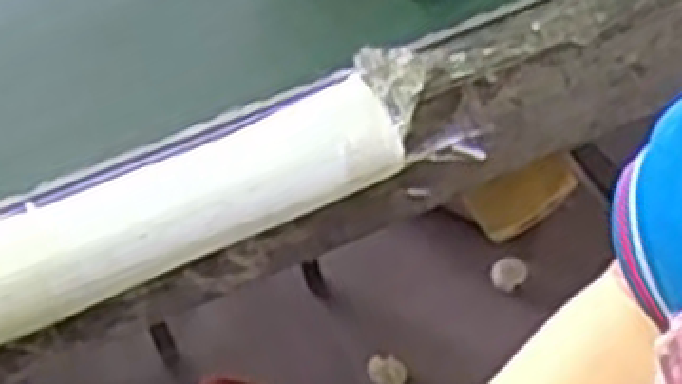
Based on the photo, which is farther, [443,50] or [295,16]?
[295,16]

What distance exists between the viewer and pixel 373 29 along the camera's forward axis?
950 mm

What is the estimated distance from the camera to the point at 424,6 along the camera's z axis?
968 millimetres

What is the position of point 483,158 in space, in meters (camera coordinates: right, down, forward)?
(0.101, -0.024, 0.912)

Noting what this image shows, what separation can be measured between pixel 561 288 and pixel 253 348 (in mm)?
497

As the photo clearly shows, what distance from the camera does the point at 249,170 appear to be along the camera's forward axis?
32.14 inches

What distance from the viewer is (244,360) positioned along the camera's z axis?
5.897ft

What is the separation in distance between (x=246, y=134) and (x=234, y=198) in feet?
0.191

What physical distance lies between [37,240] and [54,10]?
0.994 feet

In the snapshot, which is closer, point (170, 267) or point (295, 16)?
point (170, 267)

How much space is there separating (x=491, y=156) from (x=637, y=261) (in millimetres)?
531

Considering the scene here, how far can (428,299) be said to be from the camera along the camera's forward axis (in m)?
1.896

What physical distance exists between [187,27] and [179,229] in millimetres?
239

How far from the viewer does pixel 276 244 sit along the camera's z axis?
0.883m

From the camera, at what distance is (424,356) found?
1.869 m

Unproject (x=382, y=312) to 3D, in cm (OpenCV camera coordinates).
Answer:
(6.0, 17.2, 187.2)

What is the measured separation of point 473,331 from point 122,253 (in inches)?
45.11

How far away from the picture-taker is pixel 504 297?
75.67 inches

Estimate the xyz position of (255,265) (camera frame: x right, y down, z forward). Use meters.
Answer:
(-0.059, 0.050, 0.893)

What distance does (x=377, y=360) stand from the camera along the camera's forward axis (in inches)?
72.71
